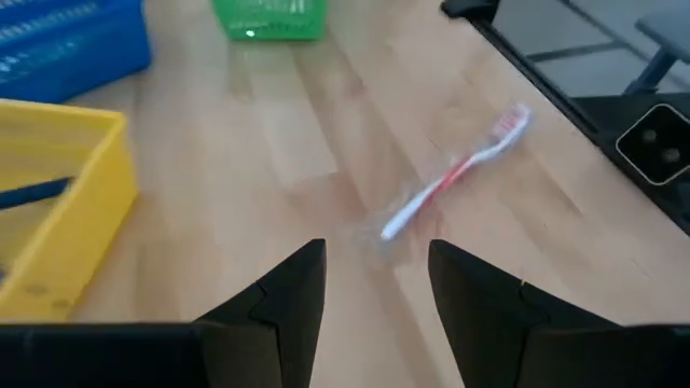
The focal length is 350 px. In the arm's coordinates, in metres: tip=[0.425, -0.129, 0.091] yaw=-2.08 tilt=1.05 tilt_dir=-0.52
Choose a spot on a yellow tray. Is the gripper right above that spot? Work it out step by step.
Yellow tray: at (63, 141)
Spot straight below the gripper: (363, 347)
Gap right in the image ≈ -0.179 m
Gap up in the image ≈ 0.102 m
Image right, in the arm's axes = (cos(yaw), sin(yaw)) = (cos(-2.08), sin(-2.08)) = (-0.487, -0.873)
Image up, in the arm's axes = (-sin(yaw), cos(yaw)) = (0.873, -0.487)
Move = gap right * image right + gap up * image up = -0.179 * (-0.487, -0.873) + 0.102 * (0.873, -0.487) = (0.176, 0.107) m
Target = tip + move = (0.425, -0.129) + (0.176, 0.107) = (0.601, -0.022) m
Length of the move = sqrt(0.176^2 + 0.107^2) = 0.206 m
Lined up (within 0.02 m)? 0.206 >= 0.02, so no
